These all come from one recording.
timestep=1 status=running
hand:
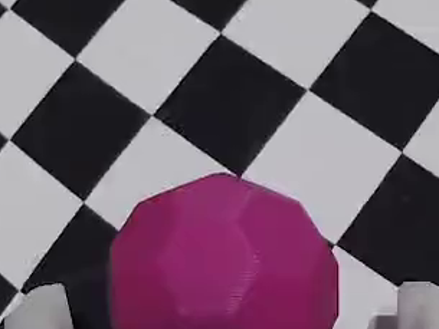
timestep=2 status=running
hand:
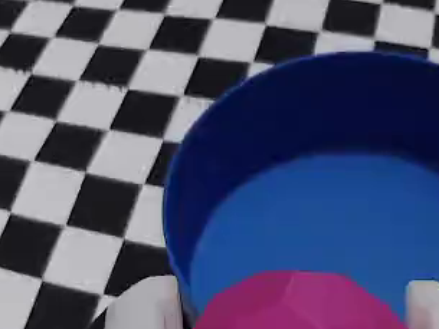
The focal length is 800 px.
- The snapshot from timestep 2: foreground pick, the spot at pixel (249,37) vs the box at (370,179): the box at (370,179)
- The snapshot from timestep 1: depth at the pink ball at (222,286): 4 in
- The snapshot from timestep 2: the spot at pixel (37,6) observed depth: 12 in
